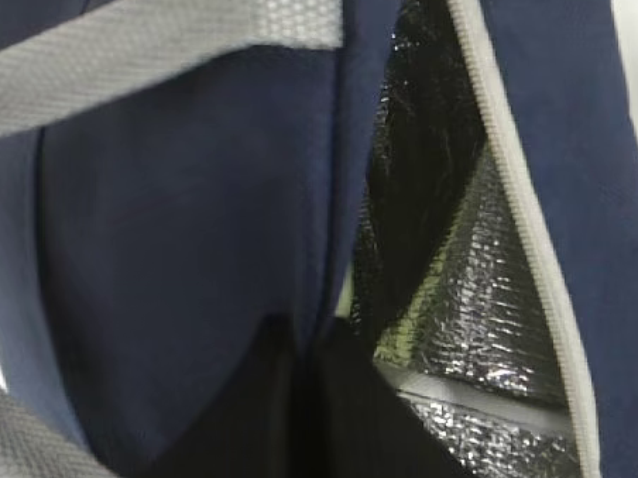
**Question:** How far is the spot at <295, 202> away from the navy fabric at <182, 241>?
**Answer:** 3.1 centimetres

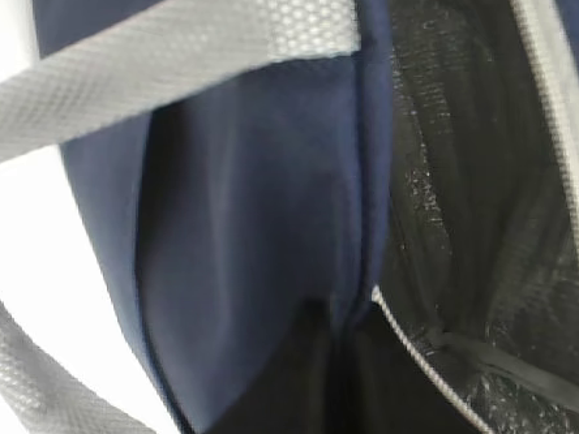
**Question:** How far is the spot at <369, 48> away from the spot at <342, 309>?
**Answer:** 4.5 centimetres

